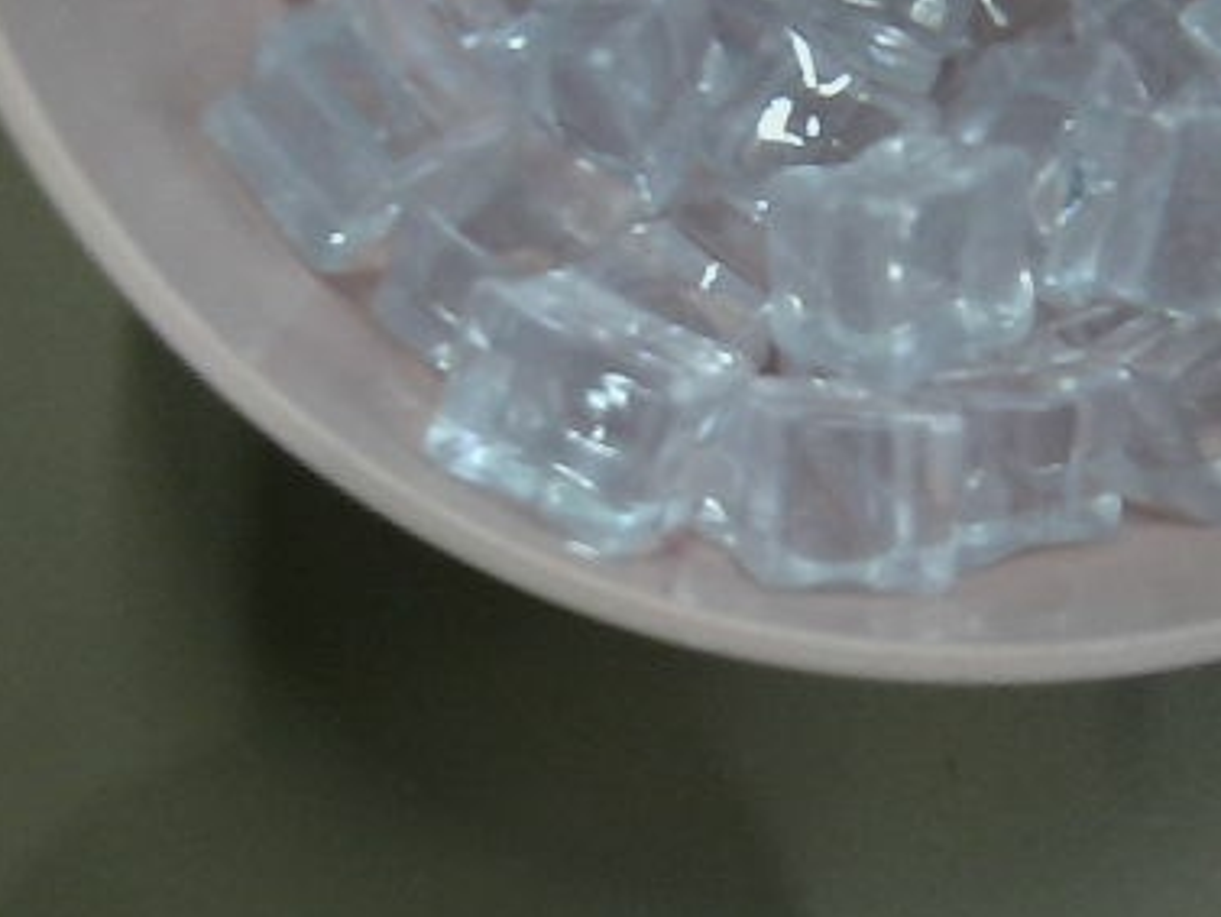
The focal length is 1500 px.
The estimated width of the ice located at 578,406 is 1.0 inches.
